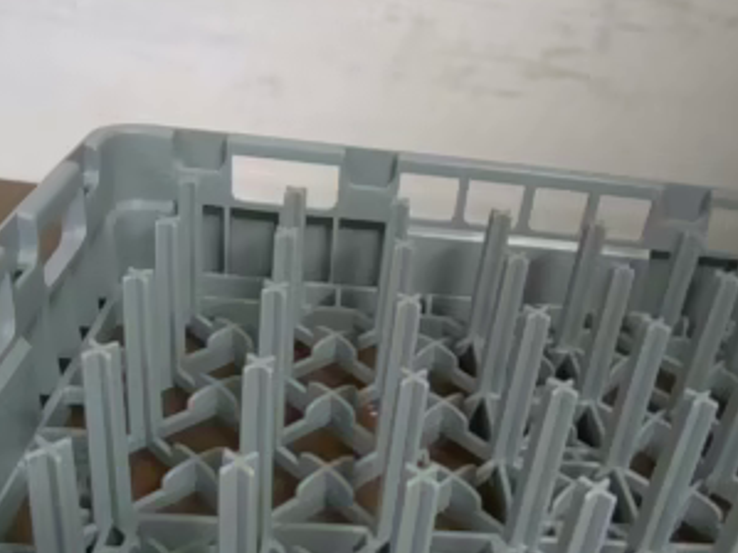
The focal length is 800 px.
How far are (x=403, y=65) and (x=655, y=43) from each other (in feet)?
0.592

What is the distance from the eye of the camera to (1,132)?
24.25 inches

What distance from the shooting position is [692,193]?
464 millimetres

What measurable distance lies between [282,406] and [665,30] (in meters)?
0.392

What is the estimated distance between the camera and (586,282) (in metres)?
0.459

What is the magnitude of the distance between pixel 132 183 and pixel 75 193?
0.191 feet

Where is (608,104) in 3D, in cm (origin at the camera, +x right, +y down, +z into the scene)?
(17.8, -12.6, 58.7)

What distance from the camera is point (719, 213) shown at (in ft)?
1.680

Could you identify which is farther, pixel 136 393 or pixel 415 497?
pixel 136 393

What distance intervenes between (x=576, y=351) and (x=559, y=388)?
0.167 metres

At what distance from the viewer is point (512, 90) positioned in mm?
585

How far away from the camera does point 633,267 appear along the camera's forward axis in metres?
0.461

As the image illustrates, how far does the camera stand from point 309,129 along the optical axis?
0.604 metres

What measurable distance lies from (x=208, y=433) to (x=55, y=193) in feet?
0.417

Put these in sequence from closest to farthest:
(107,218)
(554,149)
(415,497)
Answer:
(415,497), (107,218), (554,149)

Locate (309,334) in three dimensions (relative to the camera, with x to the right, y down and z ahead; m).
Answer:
(-0.031, 0.032, 0.441)

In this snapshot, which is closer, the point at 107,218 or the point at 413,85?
the point at 107,218

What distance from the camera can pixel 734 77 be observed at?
1.882 feet

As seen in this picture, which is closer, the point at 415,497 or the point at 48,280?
the point at 415,497

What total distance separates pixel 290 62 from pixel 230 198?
0.154 m

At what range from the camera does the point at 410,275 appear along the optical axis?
44.6cm

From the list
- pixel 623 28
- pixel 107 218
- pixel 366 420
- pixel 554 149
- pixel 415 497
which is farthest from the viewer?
pixel 554 149

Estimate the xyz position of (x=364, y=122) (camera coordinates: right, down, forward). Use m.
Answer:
(-0.002, -0.113, 0.600)
